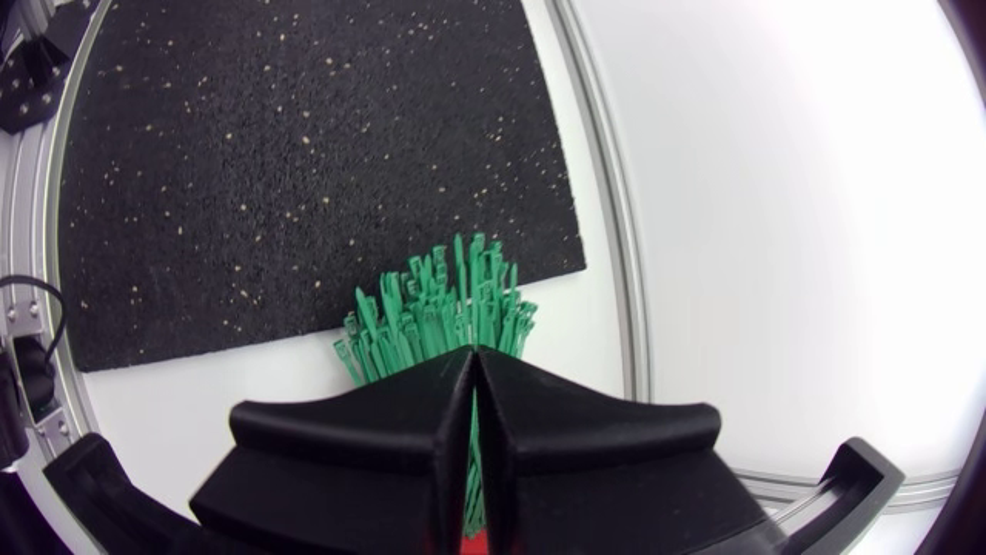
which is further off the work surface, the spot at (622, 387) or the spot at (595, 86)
the spot at (595, 86)

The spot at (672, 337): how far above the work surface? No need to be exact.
7 centimetres

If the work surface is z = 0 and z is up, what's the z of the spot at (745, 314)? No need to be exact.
20 centimetres

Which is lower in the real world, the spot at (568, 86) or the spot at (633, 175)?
the spot at (568, 86)

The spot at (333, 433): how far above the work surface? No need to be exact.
26 centimetres

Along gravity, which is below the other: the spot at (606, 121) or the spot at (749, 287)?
the spot at (606, 121)

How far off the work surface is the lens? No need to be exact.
30 centimetres

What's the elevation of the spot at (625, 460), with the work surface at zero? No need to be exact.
28 centimetres

